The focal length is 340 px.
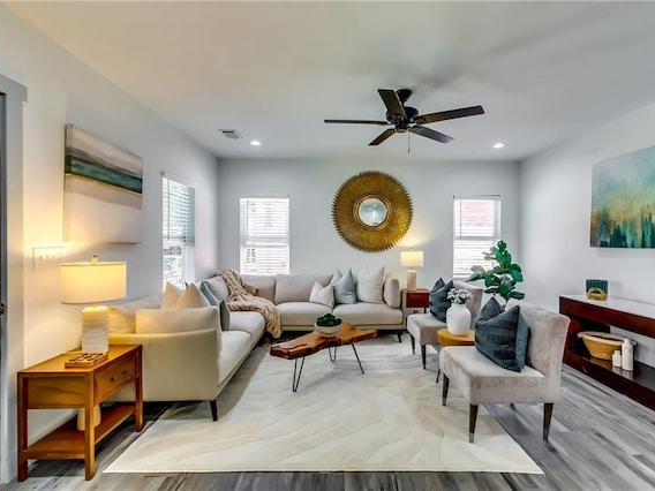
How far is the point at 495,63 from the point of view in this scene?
97.4 inches

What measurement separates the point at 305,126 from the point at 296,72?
1282 millimetres

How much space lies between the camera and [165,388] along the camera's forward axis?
2509mm

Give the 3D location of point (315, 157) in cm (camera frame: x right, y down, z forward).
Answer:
(-18, -141, 543)

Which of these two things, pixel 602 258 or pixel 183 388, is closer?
pixel 183 388

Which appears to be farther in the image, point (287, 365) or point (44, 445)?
point (287, 365)

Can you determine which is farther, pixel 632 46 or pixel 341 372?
pixel 341 372

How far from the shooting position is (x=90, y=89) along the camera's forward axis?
272cm

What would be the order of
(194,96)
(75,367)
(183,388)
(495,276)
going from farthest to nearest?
(495,276), (194,96), (183,388), (75,367)

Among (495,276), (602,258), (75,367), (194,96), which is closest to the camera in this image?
(75,367)

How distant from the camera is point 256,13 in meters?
1.99

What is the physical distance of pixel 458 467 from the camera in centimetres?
201

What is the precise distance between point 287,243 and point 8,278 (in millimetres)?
3822

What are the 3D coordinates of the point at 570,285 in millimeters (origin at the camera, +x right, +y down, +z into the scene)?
(3176, 521, 4288)

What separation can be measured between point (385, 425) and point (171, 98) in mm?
3384

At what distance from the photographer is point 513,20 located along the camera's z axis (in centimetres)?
198

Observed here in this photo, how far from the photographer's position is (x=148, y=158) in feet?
11.7

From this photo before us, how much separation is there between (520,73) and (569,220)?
2.61 metres

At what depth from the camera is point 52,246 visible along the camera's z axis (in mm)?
2348

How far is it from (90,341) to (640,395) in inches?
165

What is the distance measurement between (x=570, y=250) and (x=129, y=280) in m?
5.14

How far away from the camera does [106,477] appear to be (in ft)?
6.63

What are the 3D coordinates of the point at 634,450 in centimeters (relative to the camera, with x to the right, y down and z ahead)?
(202, 134, 213)
